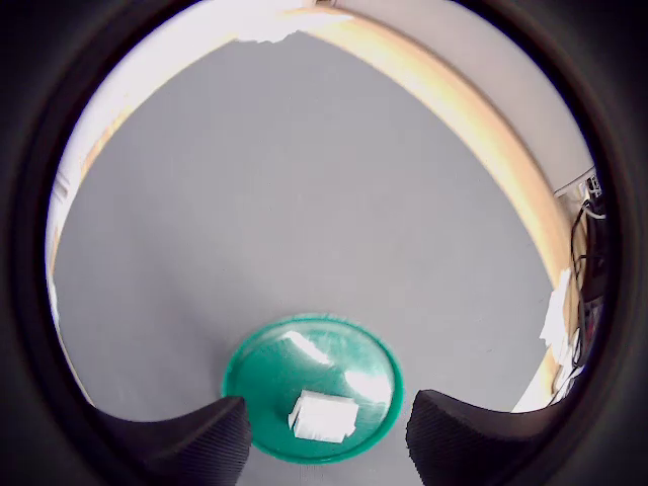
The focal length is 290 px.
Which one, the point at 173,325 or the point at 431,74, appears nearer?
the point at 173,325

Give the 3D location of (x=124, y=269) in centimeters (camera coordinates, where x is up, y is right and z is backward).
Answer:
(-1.0, -11.2, -11.4)

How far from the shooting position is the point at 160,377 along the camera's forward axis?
107 mm

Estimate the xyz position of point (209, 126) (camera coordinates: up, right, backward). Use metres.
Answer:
(0.071, -0.067, -0.133)

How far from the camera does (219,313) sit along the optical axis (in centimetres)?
12.0

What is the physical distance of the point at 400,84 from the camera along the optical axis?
15.7 centimetres

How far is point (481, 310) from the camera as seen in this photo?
0.137 meters

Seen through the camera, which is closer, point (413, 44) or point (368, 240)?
point (368, 240)

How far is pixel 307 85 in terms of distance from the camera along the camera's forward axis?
5.74 inches

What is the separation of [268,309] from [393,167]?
9.4 centimetres

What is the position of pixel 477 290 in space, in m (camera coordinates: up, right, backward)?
(-0.022, 0.085, -0.139)

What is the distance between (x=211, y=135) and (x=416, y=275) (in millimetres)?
132

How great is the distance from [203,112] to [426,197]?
0.458ft

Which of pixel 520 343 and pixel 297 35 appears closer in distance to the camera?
pixel 520 343

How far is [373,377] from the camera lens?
11.9cm

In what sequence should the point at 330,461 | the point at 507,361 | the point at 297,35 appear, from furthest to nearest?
the point at 297,35 → the point at 507,361 → the point at 330,461

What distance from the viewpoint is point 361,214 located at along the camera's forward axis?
5.36 inches

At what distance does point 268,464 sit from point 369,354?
0.091 meters

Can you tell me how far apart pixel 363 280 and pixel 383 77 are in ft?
0.455

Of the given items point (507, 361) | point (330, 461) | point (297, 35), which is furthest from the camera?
point (297, 35)

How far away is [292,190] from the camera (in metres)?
0.133

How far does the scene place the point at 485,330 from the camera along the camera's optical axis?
135 millimetres

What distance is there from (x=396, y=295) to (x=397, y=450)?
9.7 centimetres
